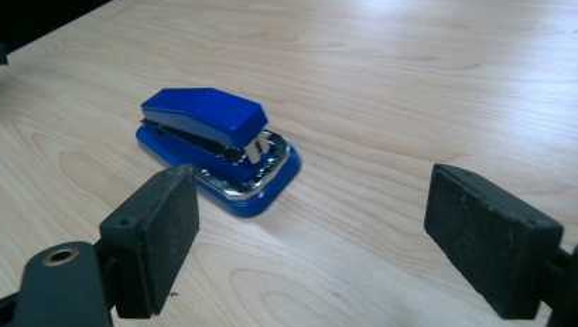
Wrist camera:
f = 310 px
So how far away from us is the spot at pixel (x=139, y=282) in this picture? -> About 6.5 centimeters from the camera.
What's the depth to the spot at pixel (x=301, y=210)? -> I'd estimate 17.7 centimeters.
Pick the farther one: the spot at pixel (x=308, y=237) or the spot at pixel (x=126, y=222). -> the spot at pixel (x=308, y=237)
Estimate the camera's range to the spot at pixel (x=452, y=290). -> It's roughly 13.5 centimeters from the lens.
